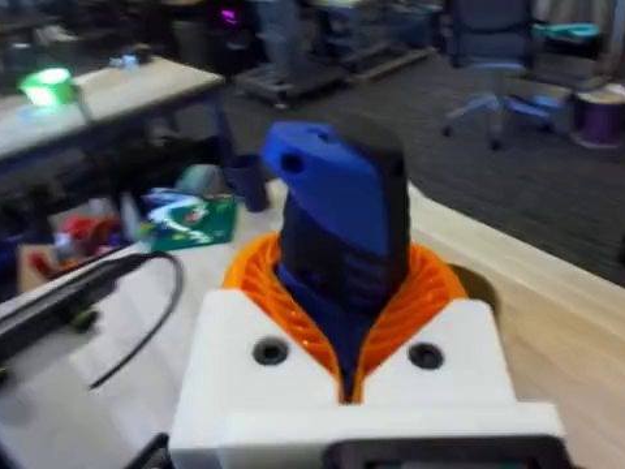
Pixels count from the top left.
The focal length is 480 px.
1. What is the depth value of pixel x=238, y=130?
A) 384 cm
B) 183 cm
A) 384 cm
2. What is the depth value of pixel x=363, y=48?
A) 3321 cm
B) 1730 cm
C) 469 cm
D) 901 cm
C) 469 cm
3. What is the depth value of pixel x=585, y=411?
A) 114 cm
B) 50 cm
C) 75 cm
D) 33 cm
B) 50 cm
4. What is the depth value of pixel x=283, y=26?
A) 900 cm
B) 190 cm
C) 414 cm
C) 414 cm
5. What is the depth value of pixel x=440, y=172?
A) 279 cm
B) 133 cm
A) 279 cm
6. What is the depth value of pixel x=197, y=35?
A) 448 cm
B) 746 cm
A) 448 cm
